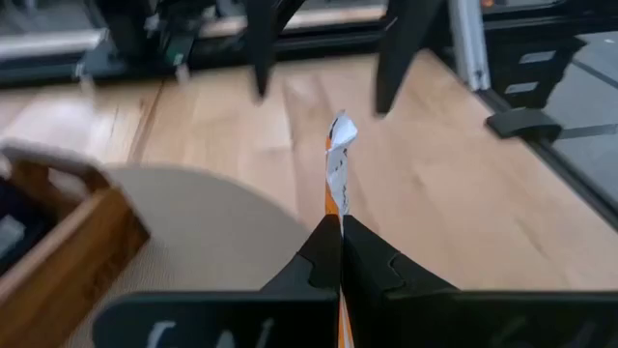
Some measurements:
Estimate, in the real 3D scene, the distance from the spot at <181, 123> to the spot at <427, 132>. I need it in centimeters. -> 23.2
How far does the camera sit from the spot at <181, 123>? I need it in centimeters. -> 30.4
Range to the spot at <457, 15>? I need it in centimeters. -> 33.7
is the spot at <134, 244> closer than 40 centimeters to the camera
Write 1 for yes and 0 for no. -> 1
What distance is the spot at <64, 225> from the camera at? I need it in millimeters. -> 153
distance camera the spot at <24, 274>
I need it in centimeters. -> 13.6
